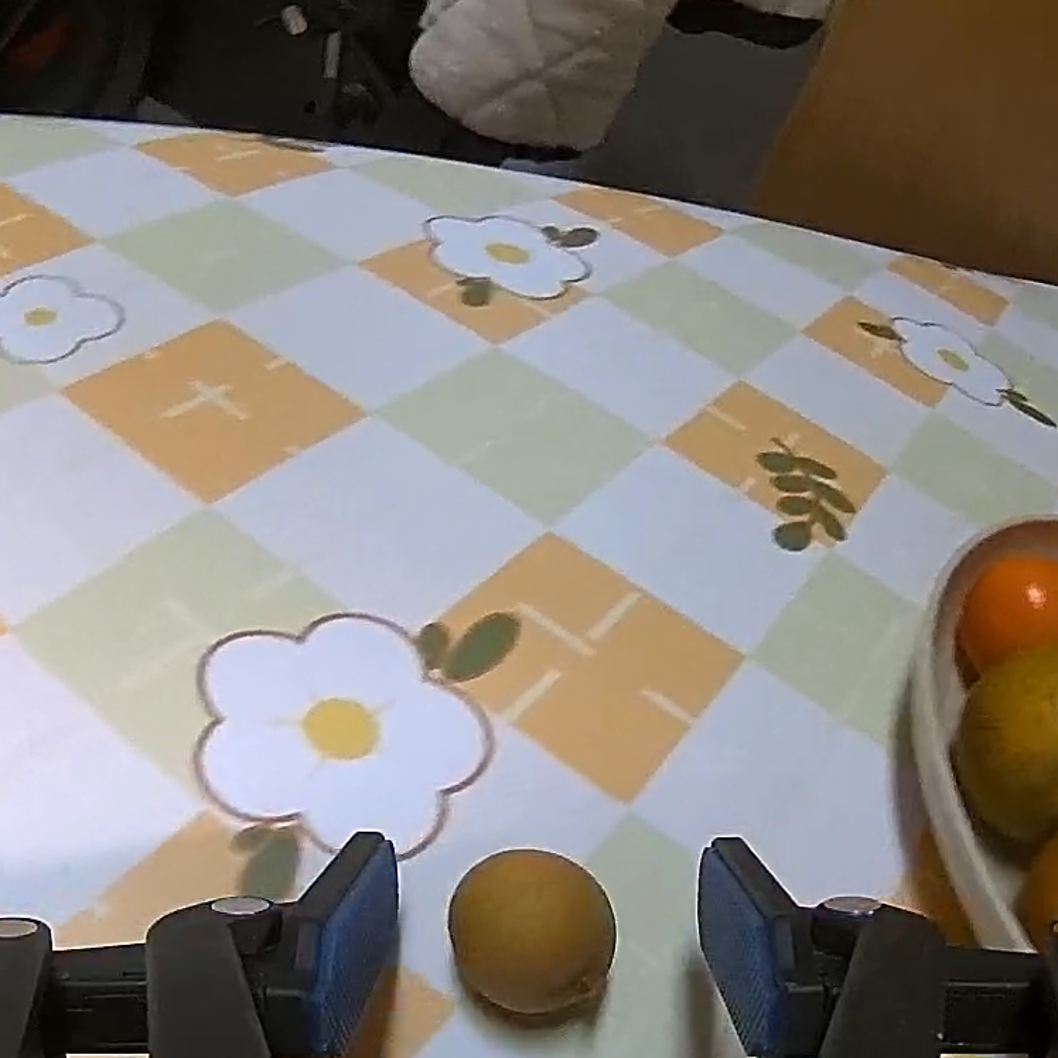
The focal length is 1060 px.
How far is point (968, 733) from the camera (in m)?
0.21
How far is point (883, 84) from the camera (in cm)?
53.9
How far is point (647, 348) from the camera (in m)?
0.32
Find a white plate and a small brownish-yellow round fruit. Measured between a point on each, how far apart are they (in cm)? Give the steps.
White plate: pixel (932, 787), depth ≈ 19.3 cm
Small brownish-yellow round fruit: pixel (533, 931), depth ≈ 14.9 cm
Gap across the image ≈ 7.7 cm
Depth gap = 19.3 − 14.9 = 4.4 cm
Distance = √(gap across the image² + depth gap²) = √(7.7² + 4.4²) = 8.9 cm
